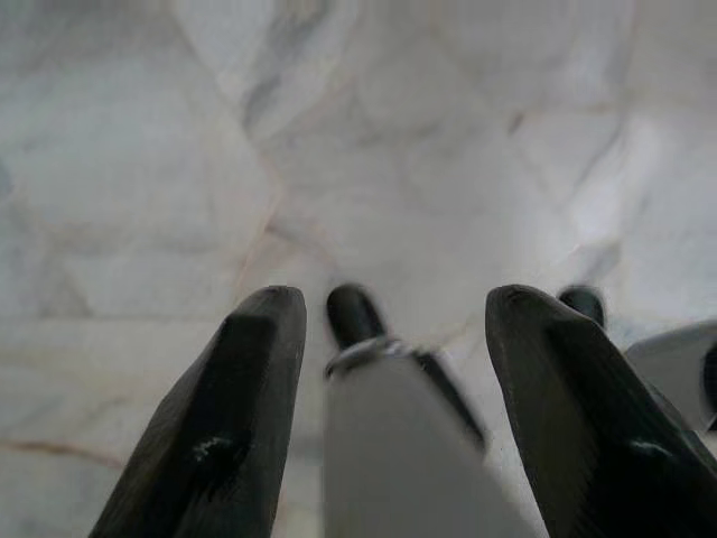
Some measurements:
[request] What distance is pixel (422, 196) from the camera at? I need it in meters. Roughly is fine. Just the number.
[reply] 0.65
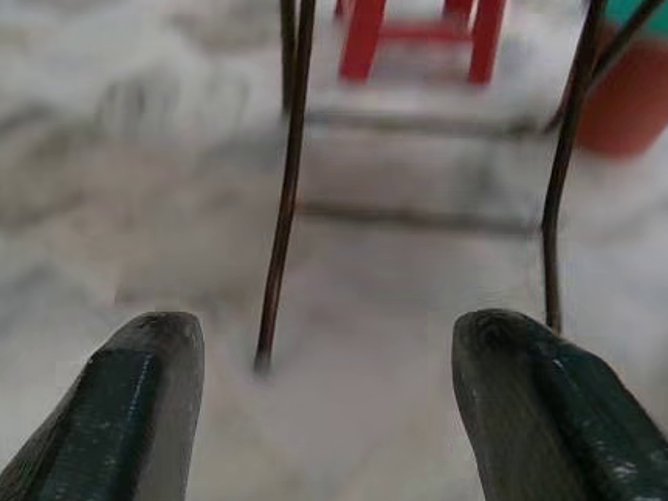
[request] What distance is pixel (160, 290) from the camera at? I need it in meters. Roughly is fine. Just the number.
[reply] 0.96
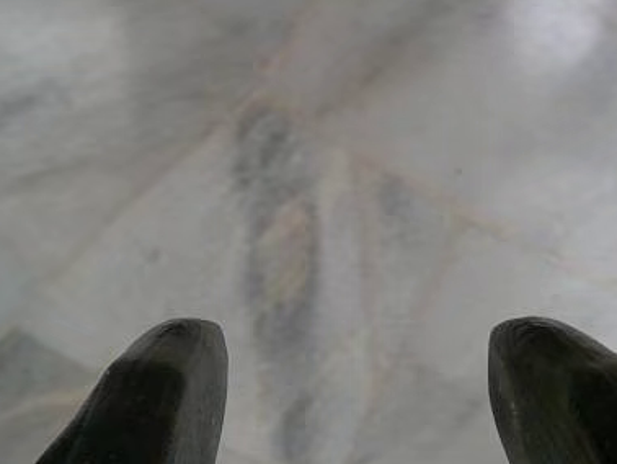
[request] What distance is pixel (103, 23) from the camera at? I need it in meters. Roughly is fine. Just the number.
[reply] 0.80
